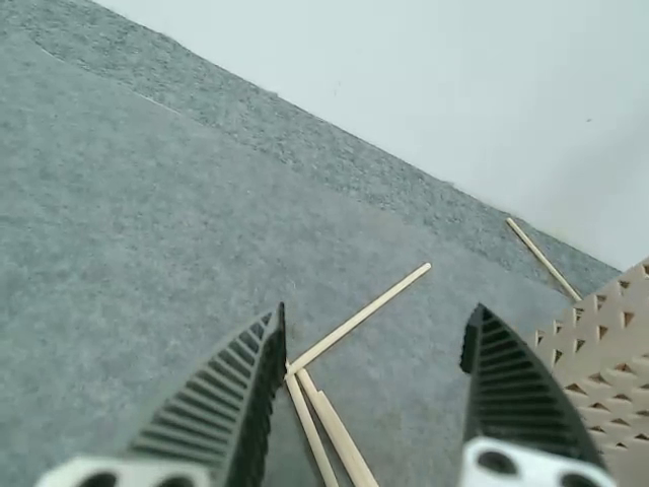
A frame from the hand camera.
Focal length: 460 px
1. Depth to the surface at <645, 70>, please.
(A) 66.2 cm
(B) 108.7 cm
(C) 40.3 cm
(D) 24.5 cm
C
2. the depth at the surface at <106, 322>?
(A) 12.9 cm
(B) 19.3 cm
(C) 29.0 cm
B
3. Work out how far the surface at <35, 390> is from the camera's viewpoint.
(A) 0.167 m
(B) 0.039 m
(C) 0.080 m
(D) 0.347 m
A
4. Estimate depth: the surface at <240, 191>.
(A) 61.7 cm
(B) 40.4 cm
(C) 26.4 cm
C
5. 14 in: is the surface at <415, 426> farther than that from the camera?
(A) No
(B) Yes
A
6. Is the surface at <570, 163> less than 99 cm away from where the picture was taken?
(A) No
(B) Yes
B
